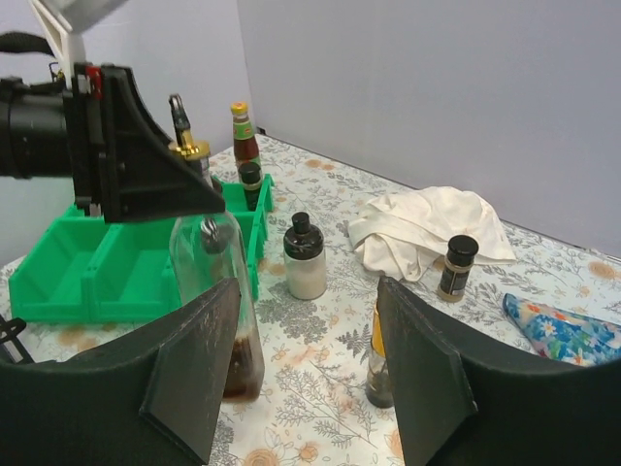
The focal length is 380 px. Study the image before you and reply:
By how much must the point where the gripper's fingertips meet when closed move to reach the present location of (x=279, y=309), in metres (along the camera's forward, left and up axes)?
(0.443, 0.047, -0.092)

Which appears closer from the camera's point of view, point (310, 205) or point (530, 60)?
point (530, 60)

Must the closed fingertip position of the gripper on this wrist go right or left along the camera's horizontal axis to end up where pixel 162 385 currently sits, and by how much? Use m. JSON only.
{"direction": "left", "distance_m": 0.027}

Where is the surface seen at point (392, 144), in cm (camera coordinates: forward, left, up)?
(83.7, -17.9, 20.5)

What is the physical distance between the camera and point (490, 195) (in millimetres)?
753

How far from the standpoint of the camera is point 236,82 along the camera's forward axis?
3.268 ft

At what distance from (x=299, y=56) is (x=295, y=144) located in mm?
230

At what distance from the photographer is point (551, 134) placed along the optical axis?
628mm

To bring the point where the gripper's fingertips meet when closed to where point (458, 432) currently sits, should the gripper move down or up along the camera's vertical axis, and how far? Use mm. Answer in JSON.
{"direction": "down", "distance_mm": 17}

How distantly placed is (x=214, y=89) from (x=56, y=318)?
645 mm

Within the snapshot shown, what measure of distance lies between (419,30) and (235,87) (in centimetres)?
51.0

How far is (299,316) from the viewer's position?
1.906ft

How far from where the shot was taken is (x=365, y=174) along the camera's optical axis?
87.9 cm

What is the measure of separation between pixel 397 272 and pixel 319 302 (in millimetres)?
133

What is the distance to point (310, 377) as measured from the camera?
1.652ft

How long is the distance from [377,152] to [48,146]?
2.374 feet

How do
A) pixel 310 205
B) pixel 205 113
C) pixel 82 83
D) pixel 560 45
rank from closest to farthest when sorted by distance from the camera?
1. pixel 82 83
2. pixel 560 45
3. pixel 310 205
4. pixel 205 113

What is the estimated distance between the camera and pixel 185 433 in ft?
0.284

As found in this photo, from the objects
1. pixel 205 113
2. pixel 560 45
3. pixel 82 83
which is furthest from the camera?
pixel 205 113

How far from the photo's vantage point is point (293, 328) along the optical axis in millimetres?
563

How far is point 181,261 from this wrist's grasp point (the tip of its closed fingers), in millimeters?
194

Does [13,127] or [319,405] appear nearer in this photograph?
[13,127]

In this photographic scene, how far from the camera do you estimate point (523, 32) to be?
58.1 cm

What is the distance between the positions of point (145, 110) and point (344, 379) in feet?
1.284

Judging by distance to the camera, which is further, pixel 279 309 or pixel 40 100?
pixel 279 309

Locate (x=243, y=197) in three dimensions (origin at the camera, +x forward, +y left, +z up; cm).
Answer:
(79.4, 14.1, 8.3)

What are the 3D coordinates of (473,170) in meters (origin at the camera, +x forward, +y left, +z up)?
(0.749, -0.320, 0.132)
